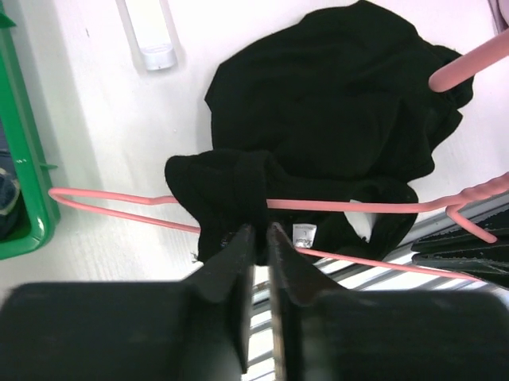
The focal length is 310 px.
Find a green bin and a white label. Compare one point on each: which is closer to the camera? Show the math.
Green bin: at (40, 216), depth ≈ 21.7 cm
White label: at (305, 232), depth ≈ 26.5 cm
Comparison: 21.7 < 26.5
Closer: green bin
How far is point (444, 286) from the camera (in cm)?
35.1
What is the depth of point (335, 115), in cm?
27.9
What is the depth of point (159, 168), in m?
0.292
